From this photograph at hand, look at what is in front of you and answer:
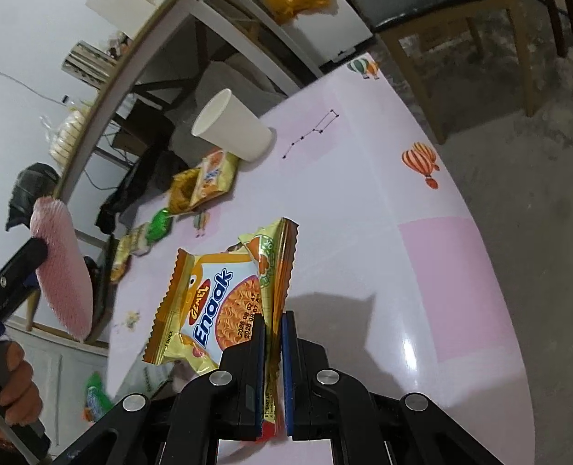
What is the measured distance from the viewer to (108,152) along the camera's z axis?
1.392 metres

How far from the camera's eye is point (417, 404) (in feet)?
0.199

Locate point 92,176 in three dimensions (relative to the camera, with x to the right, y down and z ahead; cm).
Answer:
(-111.2, -34.5, 133.8)

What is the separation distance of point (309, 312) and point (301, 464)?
0.116 meters

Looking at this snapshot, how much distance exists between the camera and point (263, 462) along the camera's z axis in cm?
16.5

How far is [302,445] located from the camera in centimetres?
15.6

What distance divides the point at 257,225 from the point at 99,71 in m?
0.643

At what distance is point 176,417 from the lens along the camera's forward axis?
0.054 meters

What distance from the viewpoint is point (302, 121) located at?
326 mm

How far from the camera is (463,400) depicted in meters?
0.110

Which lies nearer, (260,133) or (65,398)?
(260,133)

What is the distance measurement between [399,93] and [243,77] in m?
0.639

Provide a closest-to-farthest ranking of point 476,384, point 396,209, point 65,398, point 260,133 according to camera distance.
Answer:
point 476,384, point 396,209, point 260,133, point 65,398

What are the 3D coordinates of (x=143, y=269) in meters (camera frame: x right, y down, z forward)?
(-0.264, 0.066, 0.475)

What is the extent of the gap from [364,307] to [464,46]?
1150 millimetres

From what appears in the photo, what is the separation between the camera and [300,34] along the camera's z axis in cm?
112.5

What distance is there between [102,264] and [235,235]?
99.0 centimetres

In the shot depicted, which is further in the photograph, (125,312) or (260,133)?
(125,312)

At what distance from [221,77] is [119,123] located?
753mm

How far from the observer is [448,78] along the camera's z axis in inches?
29.91

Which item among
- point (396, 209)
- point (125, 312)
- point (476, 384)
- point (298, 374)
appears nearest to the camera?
point (298, 374)

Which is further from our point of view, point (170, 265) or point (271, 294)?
point (170, 265)

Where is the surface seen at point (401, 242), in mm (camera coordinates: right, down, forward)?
(78, 6, 183)
